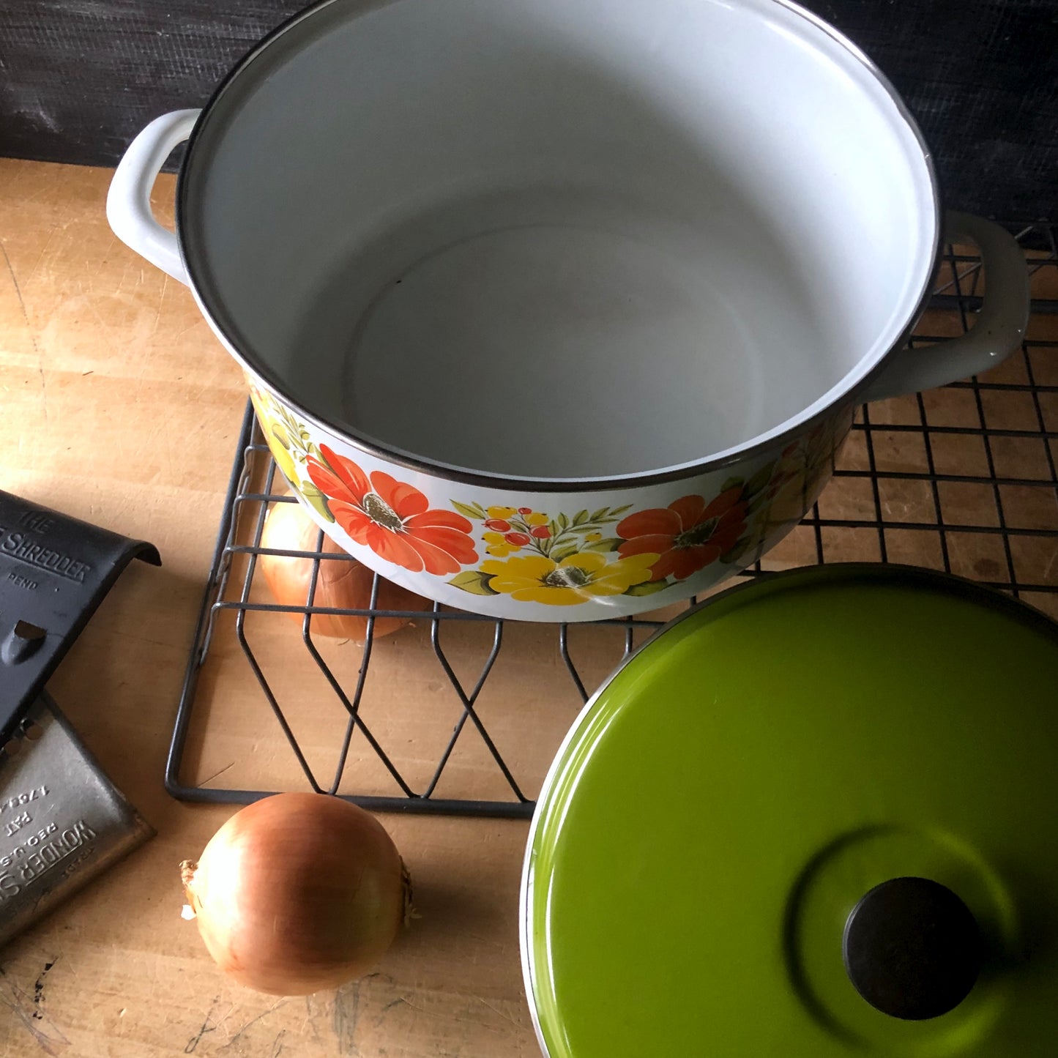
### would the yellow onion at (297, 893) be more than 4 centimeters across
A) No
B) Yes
B

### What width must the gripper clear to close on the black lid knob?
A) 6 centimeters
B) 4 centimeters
B

